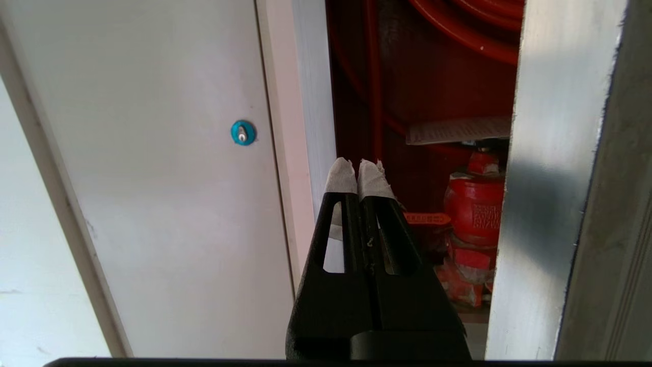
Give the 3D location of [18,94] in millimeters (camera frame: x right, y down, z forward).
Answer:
(-658, -193, 696)

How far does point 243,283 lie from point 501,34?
0.714m

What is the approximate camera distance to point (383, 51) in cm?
52.1

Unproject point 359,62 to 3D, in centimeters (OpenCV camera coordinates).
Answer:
(4.9, -18.2, 49.1)

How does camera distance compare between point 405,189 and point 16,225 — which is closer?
point 405,189

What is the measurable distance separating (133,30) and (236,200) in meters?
0.384

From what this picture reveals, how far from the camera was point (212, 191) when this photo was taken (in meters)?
0.723

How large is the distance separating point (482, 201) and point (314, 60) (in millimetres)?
294

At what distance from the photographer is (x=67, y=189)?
78.3 cm

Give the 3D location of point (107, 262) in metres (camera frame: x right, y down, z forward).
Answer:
(-0.566, 0.200, 0.842)

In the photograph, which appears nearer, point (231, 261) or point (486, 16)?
point (486, 16)

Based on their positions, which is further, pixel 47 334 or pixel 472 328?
pixel 47 334

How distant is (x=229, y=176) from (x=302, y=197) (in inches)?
6.76

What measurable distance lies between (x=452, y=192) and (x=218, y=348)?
29.81 inches

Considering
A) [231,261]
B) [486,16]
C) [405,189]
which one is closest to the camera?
[486,16]

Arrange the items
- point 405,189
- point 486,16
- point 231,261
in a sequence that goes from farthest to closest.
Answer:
1. point 231,261
2. point 405,189
3. point 486,16

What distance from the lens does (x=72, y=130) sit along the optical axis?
2.380ft

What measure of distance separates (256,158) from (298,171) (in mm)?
103

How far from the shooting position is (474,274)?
19.75 inches

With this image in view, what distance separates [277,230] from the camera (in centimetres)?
73.1

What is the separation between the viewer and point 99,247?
830 mm

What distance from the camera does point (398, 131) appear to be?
543 millimetres

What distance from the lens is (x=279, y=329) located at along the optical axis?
0.828 meters
